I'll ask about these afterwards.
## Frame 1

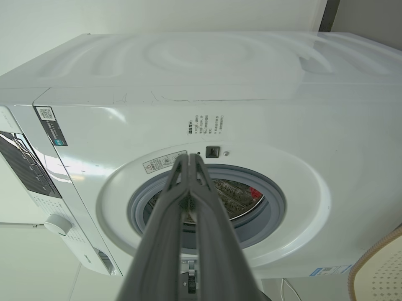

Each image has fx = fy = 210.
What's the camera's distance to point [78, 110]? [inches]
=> 10 inches
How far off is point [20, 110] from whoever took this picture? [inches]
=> 10 inches
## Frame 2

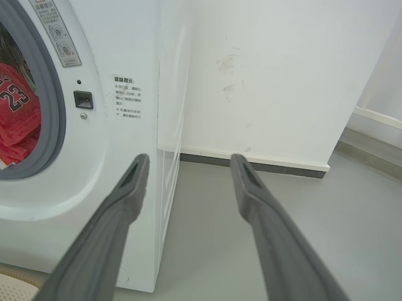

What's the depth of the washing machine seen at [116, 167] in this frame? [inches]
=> 11 inches
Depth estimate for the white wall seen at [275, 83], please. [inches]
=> 32 inches
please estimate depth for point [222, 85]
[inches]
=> 32 inches
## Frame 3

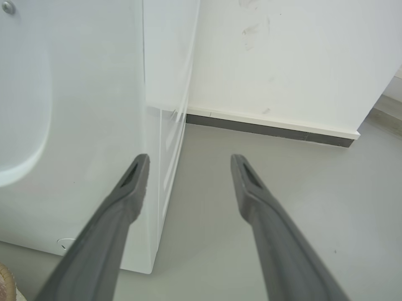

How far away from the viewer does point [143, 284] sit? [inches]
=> 16 inches
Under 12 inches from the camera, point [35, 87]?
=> Yep
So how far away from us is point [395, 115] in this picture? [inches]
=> 43 inches
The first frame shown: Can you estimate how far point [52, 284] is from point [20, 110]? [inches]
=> 48 inches
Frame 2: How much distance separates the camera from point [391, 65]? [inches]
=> 48 inches
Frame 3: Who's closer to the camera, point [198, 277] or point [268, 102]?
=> Point [198, 277]
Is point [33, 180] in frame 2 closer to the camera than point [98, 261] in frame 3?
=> Nope
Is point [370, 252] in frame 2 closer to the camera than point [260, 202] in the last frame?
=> Nope
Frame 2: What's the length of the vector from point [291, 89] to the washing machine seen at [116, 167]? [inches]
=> 29 inches
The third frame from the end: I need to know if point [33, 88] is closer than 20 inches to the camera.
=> Yep
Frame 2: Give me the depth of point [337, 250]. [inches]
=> 27 inches
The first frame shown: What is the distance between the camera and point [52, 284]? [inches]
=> 40 inches
